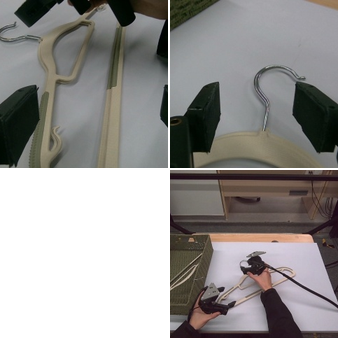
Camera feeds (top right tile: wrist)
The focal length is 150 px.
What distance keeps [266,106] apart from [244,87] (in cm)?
3.2

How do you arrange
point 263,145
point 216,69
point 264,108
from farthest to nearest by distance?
1. point 216,69
2. point 264,108
3. point 263,145

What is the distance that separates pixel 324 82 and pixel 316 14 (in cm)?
12.3

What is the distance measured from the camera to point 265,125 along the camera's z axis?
0.471 feet

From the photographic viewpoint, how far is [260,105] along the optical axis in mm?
156

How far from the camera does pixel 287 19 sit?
231 mm

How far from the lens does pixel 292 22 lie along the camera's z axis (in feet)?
0.745

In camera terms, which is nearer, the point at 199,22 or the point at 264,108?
the point at 264,108

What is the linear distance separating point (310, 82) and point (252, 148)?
0.092 meters

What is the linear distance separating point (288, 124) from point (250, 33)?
0.138 metres

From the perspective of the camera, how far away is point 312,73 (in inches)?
6.89

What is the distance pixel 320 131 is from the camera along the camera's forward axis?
2.90 inches

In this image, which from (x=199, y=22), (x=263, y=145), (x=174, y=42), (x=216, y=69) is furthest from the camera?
(x=199, y=22)

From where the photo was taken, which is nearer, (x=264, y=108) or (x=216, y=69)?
(x=264, y=108)

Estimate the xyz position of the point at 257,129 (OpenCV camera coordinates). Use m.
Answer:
(0.003, 0.043, 0.142)

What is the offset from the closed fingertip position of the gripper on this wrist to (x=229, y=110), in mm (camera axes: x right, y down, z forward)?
(-26, 20, 42)

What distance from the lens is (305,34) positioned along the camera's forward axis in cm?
21.1

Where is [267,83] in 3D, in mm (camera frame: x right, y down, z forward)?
(14, 0, 170)

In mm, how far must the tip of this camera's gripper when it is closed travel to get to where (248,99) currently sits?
49

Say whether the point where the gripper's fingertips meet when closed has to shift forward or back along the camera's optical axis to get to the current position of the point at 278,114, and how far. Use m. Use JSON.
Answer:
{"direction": "forward", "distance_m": 0.037}

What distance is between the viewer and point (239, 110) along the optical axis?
15.4 centimetres

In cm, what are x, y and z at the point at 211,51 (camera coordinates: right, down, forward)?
(-5.8, -4.4, 20.2)

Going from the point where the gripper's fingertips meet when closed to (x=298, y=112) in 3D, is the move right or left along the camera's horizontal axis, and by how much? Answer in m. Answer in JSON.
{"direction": "right", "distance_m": 0.026}

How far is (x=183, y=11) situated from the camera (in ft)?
0.755

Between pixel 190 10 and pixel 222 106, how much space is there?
178mm

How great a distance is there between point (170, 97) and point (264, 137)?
0.113 m

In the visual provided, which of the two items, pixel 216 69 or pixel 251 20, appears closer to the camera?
pixel 216 69
